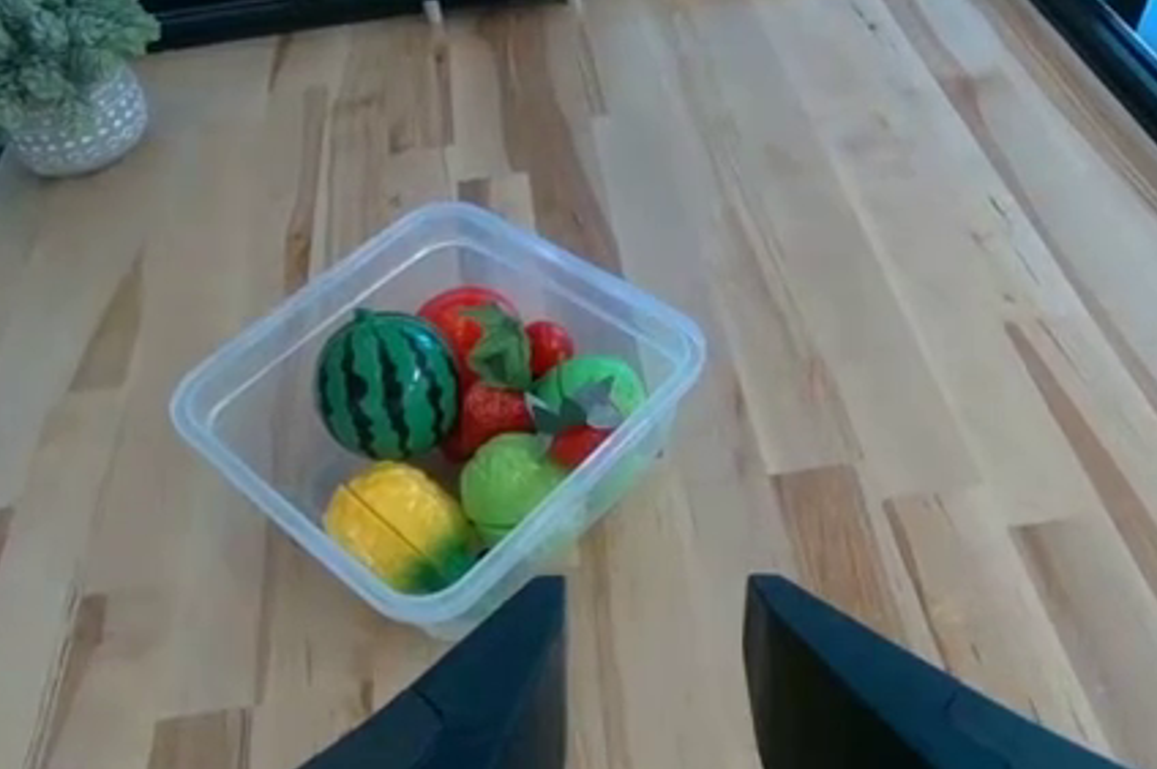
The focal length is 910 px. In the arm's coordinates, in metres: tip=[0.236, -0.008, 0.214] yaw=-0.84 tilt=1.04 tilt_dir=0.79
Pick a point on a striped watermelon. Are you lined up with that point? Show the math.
Striped watermelon: at (386, 385)
Where the gripper would land if lowered vertically: below the image
Error right in the image ≈ -0.109 m
Error up in the image ≈ 0.199 m
Image right, in the arm's axes = (cos(yaw), sin(yaw)) = (cos(-0.84), sin(-0.84)) = (0.667, -0.745)
Image up, in the arm's axes = (-sin(yaw), cos(yaw)) = (0.745, 0.667)
Move = error right × image right + error up × image up = -0.109 × (0.667, -0.745) + 0.199 × (0.745, 0.667) = (0.076, 0.214) m
New position = tip + move = (0.236, -0.008) + (0.076, 0.214) = (0.312, 0.206) m
Length of the move = √(0.076² + 0.214²) = 0.227 m
Lined up (within 0.02 m)? 0.227 ≥ 0.02, so no
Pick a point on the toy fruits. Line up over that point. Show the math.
Toy fruits: at (511, 481)
Where the gripper would land if lowered vertically: below the image
Error right in the image ≈ -0.058 m
Error up in the image ≈ 0.160 m
Image right, in the arm's axes = (cos(yaw), sin(yaw)) = (cos(-0.84), sin(-0.84)) = (0.667, -0.745)
Image up, in the arm's axes = (-sin(yaw), cos(yaw)) = (0.745, 0.667)
Move = error right × image right + error up × image up = -0.058 × (0.667, -0.745) + 0.160 × (0.745, 0.667) = (0.081, 0.150) m
New position = tip + move = (0.236, -0.008) + (0.081, 0.150) = (0.317, 0.142) m
Length of the move = √(0.081² + 0.150²) = 0.170 m
Lined up before moving (within 0.02 m)? 0.170 ≥ 0.02, so no
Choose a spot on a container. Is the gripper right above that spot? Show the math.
Container: at (410, 224)
Where the gripper would land if lowered vertically: below the image
Error right in the image ≈ -0.112 m
Error up in the image ≈ 0.303 m
Image right, in the arm's axes = (cos(yaw), sin(yaw)) = (cos(-0.84), sin(-0.84)) = (0.667, -0.745)
Image up, in the arm's axes = (-sin(yaw), cos(yaw)) = (0.745, 0.667)
Move = error right × image right + error up × image up = -0.112 × (0.667, -0.745) + 0.303 × (0.745, 0.667) = (0.151, 0.286) m
New position = tip + move = (0.236, -0.008) + (0.151, 0.286) = (0.387, 0.278) m
Length of the move = √(0.151² + 0.286²) = 0.323 m
Lined up (within 0.02 m)? 0.323 ≥ 0.02, so no
